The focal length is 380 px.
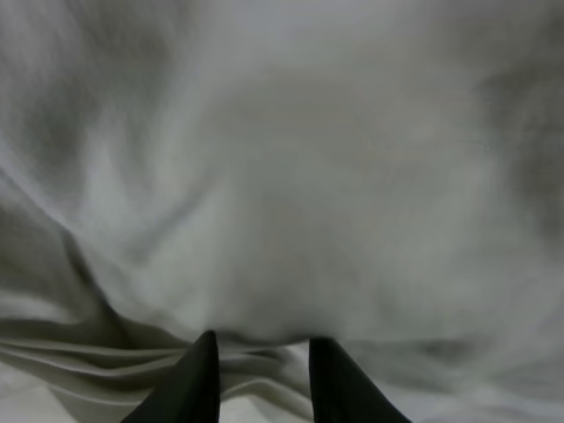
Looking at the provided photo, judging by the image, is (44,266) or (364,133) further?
(44,266)

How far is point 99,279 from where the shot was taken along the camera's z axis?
0.11m

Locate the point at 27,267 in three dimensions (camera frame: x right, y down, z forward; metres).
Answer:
(-0.073, 0.016, 0.107)

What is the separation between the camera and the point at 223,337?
10.9 centimetres

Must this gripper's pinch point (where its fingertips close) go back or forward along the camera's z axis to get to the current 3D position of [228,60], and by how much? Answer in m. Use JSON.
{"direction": "back", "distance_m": 0.018}

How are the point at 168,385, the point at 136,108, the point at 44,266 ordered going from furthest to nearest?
the point at 44,266, the point at 136,108, the point at 168,385

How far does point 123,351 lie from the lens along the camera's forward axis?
0.12 m

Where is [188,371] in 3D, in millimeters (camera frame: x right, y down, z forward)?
(-17, 30, 70)

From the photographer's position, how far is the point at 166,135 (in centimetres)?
8.7

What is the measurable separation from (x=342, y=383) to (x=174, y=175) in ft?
0.19

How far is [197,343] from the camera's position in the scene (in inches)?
3.25

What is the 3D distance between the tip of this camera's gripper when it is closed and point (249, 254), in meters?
0.02

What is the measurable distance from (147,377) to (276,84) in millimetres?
96

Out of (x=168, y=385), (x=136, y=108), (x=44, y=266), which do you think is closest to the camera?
(x=168, y=385)

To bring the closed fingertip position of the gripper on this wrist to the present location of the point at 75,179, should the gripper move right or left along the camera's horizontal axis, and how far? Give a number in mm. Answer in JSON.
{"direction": "left", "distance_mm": 48}

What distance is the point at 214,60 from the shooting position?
3.07 inches

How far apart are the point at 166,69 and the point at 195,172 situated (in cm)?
2.3

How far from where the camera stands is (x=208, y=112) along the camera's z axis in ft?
0.27

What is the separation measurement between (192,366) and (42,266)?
0.06 m

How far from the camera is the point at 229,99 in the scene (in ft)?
0.26

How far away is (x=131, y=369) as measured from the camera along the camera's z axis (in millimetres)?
117

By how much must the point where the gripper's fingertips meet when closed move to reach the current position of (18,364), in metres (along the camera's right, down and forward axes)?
(-0.081, 0.014, 0.022)

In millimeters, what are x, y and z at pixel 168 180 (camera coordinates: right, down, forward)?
(-27, -7, 91)

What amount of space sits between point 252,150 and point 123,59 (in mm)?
34

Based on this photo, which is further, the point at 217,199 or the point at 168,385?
the point at 217,199
